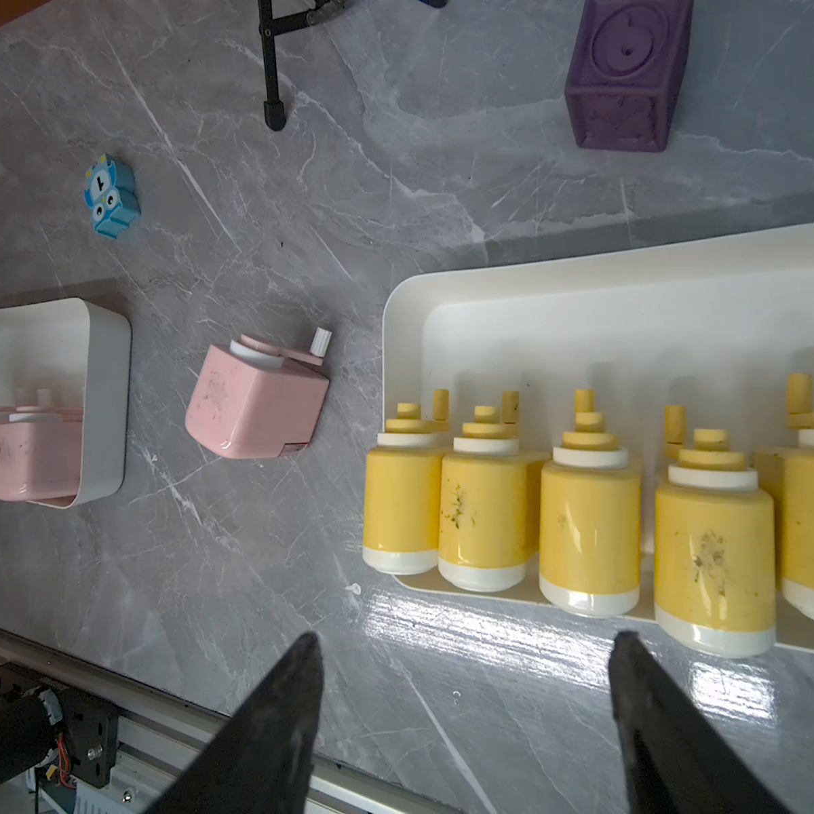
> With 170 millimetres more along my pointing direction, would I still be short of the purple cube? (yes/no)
Yes.
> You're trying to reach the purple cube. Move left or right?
Right.
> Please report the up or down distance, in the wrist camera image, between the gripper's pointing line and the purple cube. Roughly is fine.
137 millimetres up.
